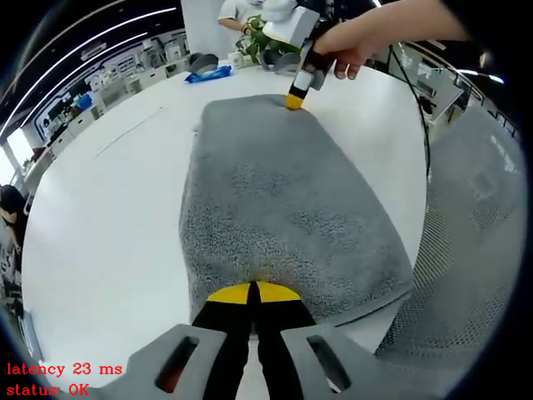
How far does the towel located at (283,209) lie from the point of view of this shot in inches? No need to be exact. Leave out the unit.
6
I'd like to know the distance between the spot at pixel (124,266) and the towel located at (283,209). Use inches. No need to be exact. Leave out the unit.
7
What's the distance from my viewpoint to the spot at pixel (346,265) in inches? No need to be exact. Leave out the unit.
4
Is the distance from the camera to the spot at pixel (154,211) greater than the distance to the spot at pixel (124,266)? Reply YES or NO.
YES
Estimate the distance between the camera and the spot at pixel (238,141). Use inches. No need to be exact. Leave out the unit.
8
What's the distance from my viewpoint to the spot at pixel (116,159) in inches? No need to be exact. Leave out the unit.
10
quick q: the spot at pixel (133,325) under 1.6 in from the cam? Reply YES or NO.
NO
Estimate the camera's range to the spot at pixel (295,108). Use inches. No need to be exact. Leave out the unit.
10
